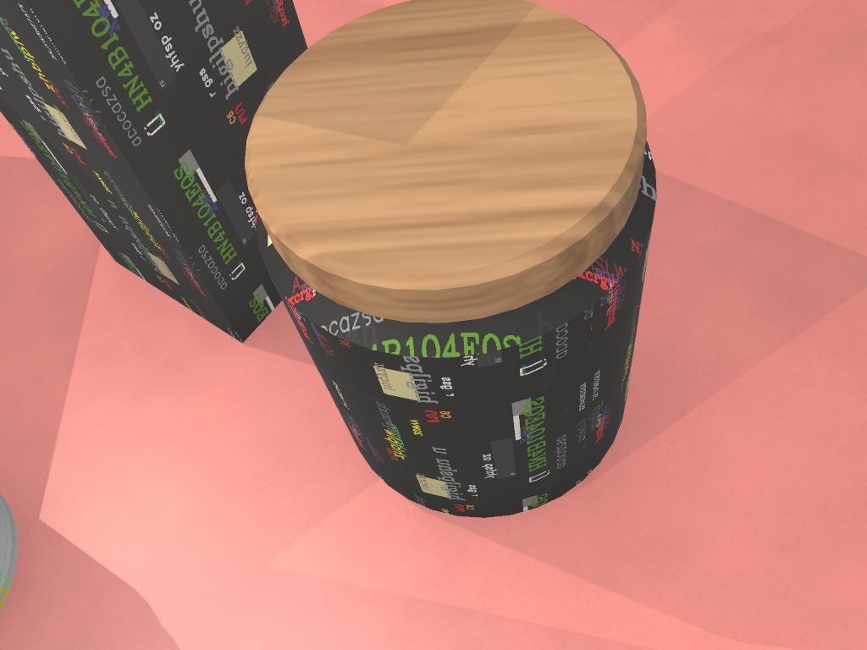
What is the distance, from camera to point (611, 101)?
6.36 inches

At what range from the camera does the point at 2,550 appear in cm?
24.2

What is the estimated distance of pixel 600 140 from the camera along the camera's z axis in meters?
0.16

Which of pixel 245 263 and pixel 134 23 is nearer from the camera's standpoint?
pixel 134 23

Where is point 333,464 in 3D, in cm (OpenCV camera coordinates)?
(-3.2, 4.4, 25.8)

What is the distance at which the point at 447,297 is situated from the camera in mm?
148

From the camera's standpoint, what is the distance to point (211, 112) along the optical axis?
0.741 feet

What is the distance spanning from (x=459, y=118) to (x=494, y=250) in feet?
0.11

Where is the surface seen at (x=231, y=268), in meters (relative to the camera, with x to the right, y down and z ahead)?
(-0.065, -0.018, 0.263)

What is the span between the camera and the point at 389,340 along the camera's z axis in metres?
0.16

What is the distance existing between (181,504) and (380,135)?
0.490 feet

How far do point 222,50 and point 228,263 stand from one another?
0.226 feet

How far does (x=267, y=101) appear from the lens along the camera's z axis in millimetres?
175

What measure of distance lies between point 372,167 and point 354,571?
0.13m

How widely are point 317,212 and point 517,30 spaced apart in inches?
2.44

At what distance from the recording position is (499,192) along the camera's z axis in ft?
0.50

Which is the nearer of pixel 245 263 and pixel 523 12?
pixel 523 12

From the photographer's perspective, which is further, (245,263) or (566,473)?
(245,263)

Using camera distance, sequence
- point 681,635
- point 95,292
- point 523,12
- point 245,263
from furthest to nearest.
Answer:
point 95,292
point 245,263
point 681,635
point 523,12

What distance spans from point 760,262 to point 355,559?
0.17 meters

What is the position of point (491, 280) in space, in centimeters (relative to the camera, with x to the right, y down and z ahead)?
(1.0, -0.8, 14.5)

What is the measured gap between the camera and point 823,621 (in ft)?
0.71

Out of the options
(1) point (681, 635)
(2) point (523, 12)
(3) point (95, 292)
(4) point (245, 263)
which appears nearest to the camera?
(2) point (523, 12)
